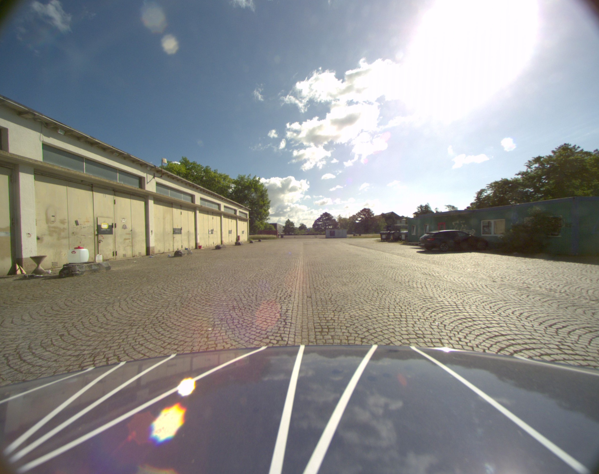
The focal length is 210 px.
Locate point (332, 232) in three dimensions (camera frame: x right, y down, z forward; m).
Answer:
(9.59, -1.41, 62.96)

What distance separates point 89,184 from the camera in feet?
32.4

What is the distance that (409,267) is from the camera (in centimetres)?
953

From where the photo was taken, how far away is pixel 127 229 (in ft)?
39.2

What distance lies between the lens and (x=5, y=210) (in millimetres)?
7134

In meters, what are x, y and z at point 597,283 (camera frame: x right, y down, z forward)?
(8.89, 1.37, 6.26)

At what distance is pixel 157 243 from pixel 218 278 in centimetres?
941

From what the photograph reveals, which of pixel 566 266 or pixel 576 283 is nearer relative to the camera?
pixel 576 283

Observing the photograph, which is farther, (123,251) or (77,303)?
(123,251)

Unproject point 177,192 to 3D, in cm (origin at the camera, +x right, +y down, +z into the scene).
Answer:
(-1084, -390, 1921)

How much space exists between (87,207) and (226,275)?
291 inches

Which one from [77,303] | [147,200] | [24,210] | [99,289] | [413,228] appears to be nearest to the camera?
[77,303]

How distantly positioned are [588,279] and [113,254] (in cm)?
1919

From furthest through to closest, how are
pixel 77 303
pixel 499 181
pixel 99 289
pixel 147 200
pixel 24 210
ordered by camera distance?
pixel 499 181, pixel 147 200, pixel 24 210, pixel 99 289, pixel 77 303

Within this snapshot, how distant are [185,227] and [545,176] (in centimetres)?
4932

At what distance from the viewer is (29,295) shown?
18.2ft

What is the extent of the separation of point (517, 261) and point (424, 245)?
4.89 meters

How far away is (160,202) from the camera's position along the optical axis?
14.6m

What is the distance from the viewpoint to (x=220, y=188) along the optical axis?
3696 centimetres

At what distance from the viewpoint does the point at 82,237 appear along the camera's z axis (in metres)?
9.57

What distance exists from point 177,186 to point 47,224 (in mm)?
8714

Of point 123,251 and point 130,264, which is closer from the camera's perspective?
point 130,264

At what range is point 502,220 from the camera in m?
14.5
